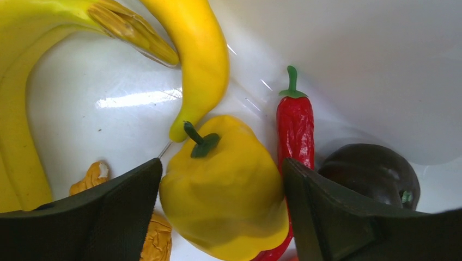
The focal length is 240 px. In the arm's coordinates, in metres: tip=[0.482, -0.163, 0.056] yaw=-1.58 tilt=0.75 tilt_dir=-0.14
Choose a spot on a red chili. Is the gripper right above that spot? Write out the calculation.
Red chili: at (295, 128)
Spot straight below the gripper: (221, 162)
Gap right in the image ≈ 0.050 m
Gap up in the image ≈ 0.020 m
Image right, in the arm's axes = (cos(yaw), sin(yaw)) = (cos(-1.58), sin(-1.58)) = (-0.009, -1.000)
Image up, in the arm's axes = (-sin(yaw), cos(yaw)) = (1.000, -0.009)
Move = gap right × image right + gap up × image up = 0.050 × (-0.009, -1.000) + 0.020 × (1.000, -0.009) = (0.020, -0.050) m
Target = tip + move = (0.482, -0.163) + (0.020, -0.050) = (0.502, -0.213) m
Length of the move = √(0.020² + (-0.050)²) = 0.054 m
Lined up (within 0.02 m)? 0.054 ≥ 0.02, so no
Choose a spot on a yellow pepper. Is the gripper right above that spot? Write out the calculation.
Yellow pepper: at (229, 174)
Spot straight below the gripper: (221, 162)
Gap right in the image ≈ 0.001 m
Gap up in the image ≈ 0.004 m
Image right, in the arm's axes = (cos(yaw), sin(yaw)) = (cos(-1.58), sin(-1.58)) = (-0.009, -1.000)
Image up, in the arm's axes = (-sin(yaw), cos(yaw)) = (1.000, -0.009)
Move = gap right × image right + gap up × image up = 0.001 × (-0.009, -1.000) + 0.004 × (1.000, -0.009) = (0.004, -0.001) m
Target = tip + move = (0.482, -0.163) + (0.004, -0.001) = (0.486, -0.164) m
Length of the move = √(0.004² + (-0.001)²) = 0.004 m
Lined up (within 0.02 m)? 0.004 < 0.02, so yes
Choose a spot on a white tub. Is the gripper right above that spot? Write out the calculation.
White tub: at (354, 60)
Spot straight below the gripper: (221, 162)
Gap right in the image ≈ 0.108 m
Gap up in the image ≈ 0.070 m
Image right, in the arm's axes = (cos(yaw), sin(yaw)) = (cos(-1.58), sin(-1.58)) = (-0.009, -1.000)
Image up, in the arm's axes = (-sin(yaw), cos(yaw)) = (1.000, -0.009)
Move = gap right × image right + gap up × image up = 0.108 × (-0.009, -1.000) + 0.070 × (1.000, -0.009) = (0.069, -0.109) m
Target = tip + move = (0.482, -0.163) + (0.069, -0.109) = (0.551, -0.272) m
Length of the move = √(0.069² + (-0.109)²) = 0.129 m
Lined up (within 0.02 m)? 0.129 ≥ 0.02, so no
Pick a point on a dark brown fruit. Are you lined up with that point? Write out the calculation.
Dark brown fruit: at (368, 169)
Spot straight below the gripper: (221, 162)
Gap right in the image ≈ 0.089 m
Gap up in the image ≈ -0.003 m
Image right, in the arm's axes = (cos(yaw), sin(yaw)) = (cos(-1.58), sin(-1.58)) = (-0.009, -1.000)
Image up, in the arm's axes = (-sin(yaw), cos(yaw)) = (1.000, -0.009)
Move = gap right × image right + gap up × image up = 0.089 × (-0.009, -1.000) + (-0.003) × (1.000, -0.009) = (-0.004, -0.089) m
Target = tip + move = (0.482, -0.163) + (-0.004, -0.089) = (0.478, -0.252) m
Length of the move = √((-0.004)² + (-0.089)²) = 0.089 m
Lined up (within 0.02 m)? 0.089 ≥ 0.02, so no
